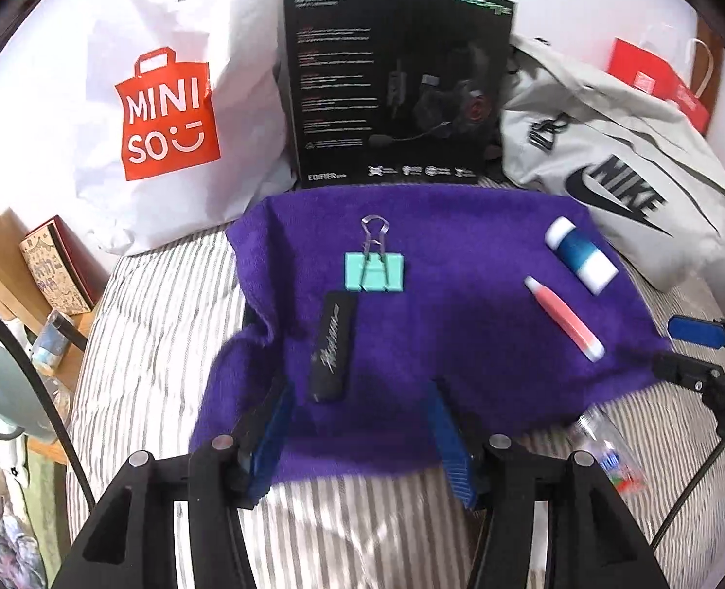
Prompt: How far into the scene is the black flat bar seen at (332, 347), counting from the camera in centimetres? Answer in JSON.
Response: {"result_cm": 18.3}

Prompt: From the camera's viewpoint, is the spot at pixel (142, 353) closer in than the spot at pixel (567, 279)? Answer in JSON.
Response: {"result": true}

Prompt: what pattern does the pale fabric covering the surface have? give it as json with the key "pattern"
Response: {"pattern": "stripes"}

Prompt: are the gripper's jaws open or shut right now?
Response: they're open

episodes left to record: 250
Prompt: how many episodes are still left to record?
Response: there are 250 episodes left to record.

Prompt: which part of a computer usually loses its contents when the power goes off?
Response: the ram

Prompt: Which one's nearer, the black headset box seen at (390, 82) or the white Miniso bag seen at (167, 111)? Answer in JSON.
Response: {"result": "white Miniso bag"}

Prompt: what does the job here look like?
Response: handling small items on a cloth

